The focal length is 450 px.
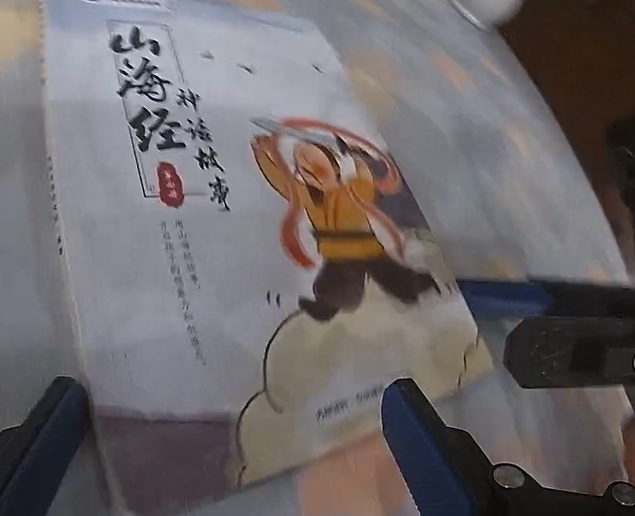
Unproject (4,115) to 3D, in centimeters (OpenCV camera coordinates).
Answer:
(-10.3, -5.0, 11.8)

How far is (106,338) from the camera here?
111mm

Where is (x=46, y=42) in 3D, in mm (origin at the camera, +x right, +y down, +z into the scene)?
(-104, -88, 140)

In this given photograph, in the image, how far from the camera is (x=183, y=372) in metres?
0.119

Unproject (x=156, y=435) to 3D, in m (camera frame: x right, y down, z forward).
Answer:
(-0.041, 0.048, 0.107)

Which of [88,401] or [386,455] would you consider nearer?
[88,401]

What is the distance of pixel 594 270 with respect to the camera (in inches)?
13.87

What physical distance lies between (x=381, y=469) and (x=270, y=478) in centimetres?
4.3

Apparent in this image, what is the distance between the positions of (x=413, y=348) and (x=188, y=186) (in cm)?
10.5

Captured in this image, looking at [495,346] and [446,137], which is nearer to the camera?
[495,346]

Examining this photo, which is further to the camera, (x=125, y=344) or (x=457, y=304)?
(x=457, y=304)

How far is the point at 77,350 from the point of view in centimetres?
10.5

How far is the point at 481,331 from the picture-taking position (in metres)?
0.205

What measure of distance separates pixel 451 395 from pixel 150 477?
124 millimetres

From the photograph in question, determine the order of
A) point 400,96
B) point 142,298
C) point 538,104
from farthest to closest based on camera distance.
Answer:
point 538,104, point 400,96, point 142,298

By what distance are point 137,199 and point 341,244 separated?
8.0cm

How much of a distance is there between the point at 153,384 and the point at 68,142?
0.084m

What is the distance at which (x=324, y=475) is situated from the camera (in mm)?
129

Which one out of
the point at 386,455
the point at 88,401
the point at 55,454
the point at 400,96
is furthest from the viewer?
the point at 400,96

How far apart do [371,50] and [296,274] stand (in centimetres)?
19.0

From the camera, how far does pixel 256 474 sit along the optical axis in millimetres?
118

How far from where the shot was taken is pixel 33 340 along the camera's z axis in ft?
0.324

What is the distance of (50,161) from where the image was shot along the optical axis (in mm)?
122
